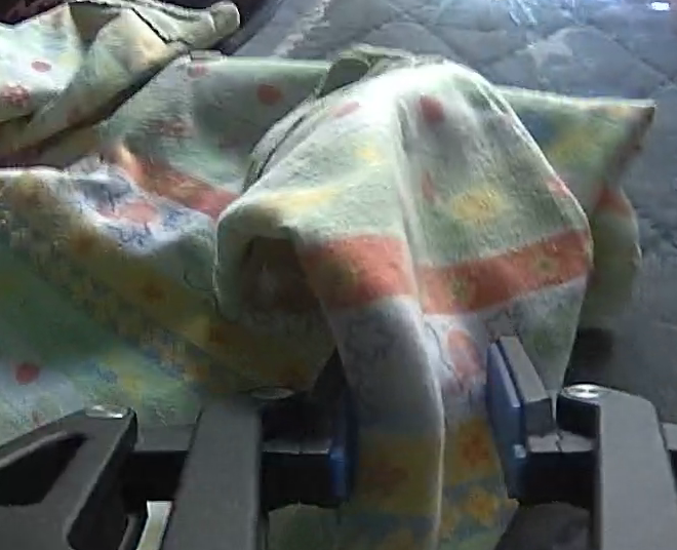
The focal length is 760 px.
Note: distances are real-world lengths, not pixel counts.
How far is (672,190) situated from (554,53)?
0.081m

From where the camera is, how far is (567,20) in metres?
0.285

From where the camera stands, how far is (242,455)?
84 mm

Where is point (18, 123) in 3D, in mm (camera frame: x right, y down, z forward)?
(-110, -48, 241)

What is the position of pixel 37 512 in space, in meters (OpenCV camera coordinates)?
(-0.031, 0.024, 0.071)

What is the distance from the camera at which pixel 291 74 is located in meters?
0.223

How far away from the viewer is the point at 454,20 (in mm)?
299

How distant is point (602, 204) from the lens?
0.169 m

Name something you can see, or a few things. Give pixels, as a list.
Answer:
- shirt (425, 203)

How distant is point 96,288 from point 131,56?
10.9 cm

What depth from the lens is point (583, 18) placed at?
11.22 inches

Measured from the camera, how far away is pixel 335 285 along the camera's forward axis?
4.59 inches

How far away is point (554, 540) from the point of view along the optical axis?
0.148 metres
